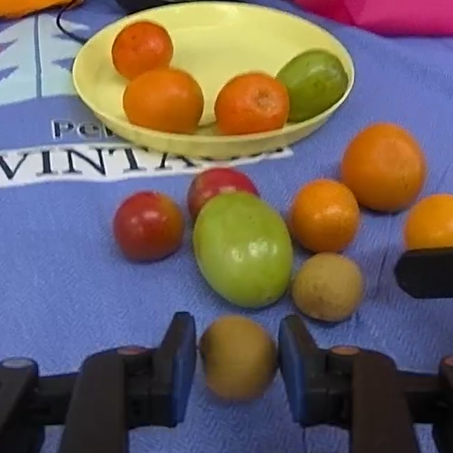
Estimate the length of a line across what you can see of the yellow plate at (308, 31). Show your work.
True size ≈ 17.6 cm
Edge pixels: (71, 81), (353, 81)
Apparent size = 353 − 71 = 282 px
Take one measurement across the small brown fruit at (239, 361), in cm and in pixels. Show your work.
True size ≈ 2.5 cm
Edge pixels: (239, 315), (239, 401)
Apparent size = 401 − 315 = 86 px
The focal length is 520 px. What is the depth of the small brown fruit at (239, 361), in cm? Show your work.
Distance = focal length × true size ÷ apparent size = 520 × 2.5 ÷ 86 = 15.1 cm
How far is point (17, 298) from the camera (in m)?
0.196
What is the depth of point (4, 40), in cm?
39.1
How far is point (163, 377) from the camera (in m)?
0.104
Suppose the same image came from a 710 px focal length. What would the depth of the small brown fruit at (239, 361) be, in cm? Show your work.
Distance = focal length × true size ÷ apparent size = 710 × 2.5 ÷ 86 = 20.6 cm
